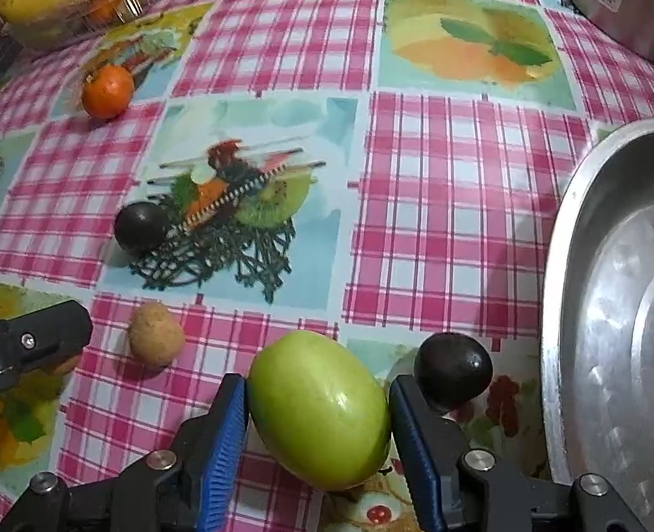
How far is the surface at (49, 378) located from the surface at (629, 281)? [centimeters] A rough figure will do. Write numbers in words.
twenty-eight centimetres
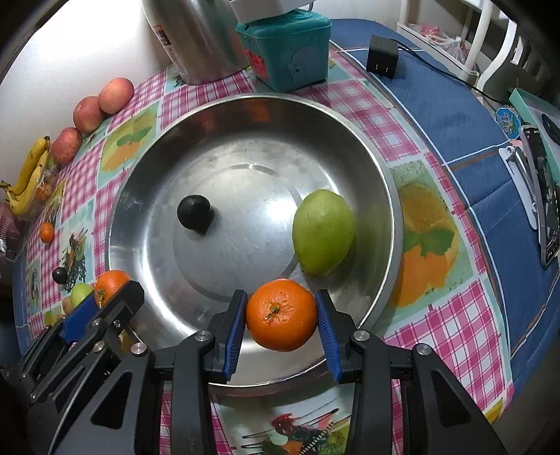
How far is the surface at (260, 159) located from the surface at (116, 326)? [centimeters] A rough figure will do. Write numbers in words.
seventeen centimetres
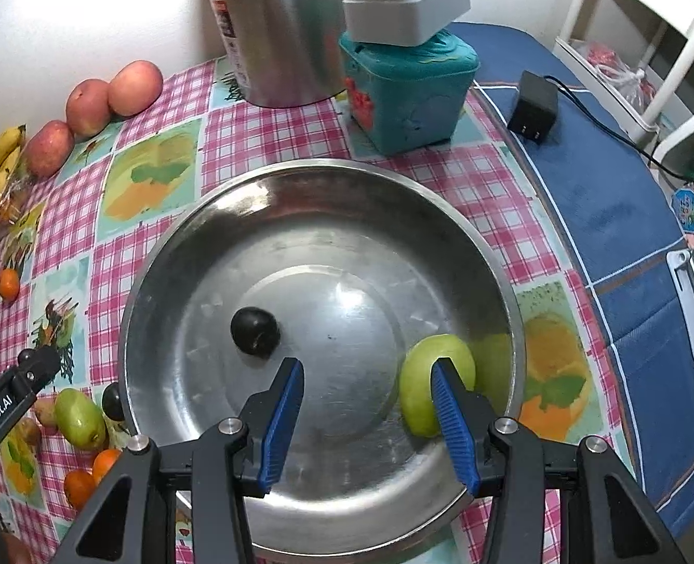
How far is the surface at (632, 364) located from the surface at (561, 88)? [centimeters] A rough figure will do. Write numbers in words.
thirty centimetres
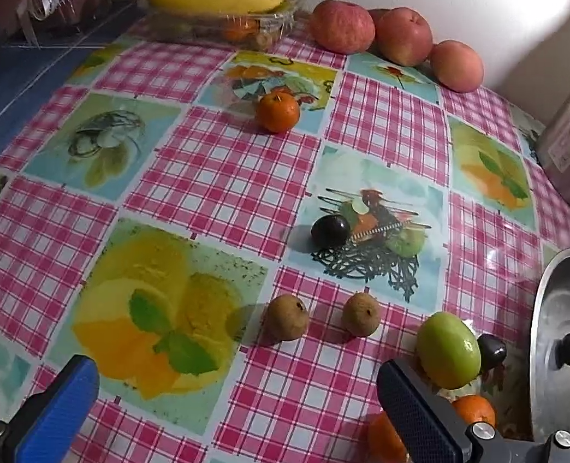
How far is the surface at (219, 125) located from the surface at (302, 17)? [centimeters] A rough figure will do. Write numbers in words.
twenty-seven centimetres
